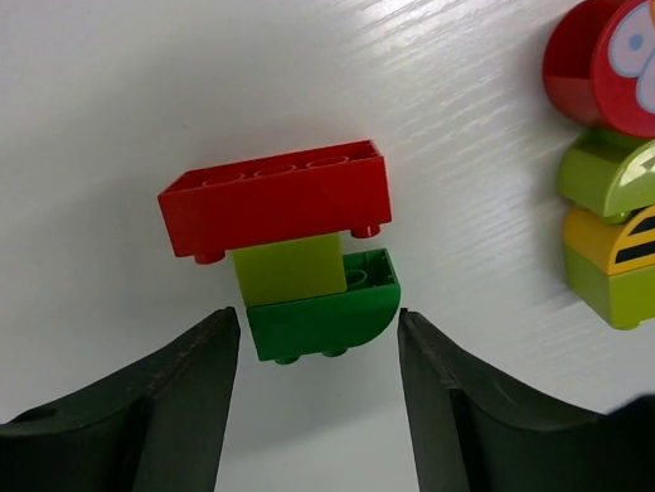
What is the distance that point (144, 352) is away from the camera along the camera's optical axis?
0.19 meters

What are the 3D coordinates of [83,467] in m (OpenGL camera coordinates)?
(-0.030, -0.027, -0.061)

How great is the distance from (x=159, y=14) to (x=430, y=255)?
117 millimetres

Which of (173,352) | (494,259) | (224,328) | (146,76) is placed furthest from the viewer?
(494,259)

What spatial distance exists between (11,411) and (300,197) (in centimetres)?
15.8

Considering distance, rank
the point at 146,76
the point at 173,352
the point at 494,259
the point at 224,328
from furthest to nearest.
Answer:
the point at 494,259 > the point at 146,76 > the point at 224,328 > the point at 173,352

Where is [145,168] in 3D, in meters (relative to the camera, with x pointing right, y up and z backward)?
(-0.060, 0.026, -0.165)

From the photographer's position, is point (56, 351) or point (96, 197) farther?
point (56, 351)

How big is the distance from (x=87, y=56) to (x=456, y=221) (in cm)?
13.0

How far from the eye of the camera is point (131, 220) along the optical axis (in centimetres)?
17.2

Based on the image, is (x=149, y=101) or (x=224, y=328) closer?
(x=224, y=328)

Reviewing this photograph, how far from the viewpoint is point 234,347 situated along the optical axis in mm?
149

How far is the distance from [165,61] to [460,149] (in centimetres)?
9.8

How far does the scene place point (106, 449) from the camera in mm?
67

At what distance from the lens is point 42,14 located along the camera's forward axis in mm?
149

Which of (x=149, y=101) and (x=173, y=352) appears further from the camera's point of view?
(x=149, y=101)

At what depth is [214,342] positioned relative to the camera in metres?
0.12

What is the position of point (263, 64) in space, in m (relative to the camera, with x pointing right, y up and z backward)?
(-0.020, 0.056, -0.155)

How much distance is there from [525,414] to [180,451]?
2.59 inches

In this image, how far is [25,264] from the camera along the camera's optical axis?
6.97 inches

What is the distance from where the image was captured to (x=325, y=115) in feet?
0.53

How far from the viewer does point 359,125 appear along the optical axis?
16.1 cm
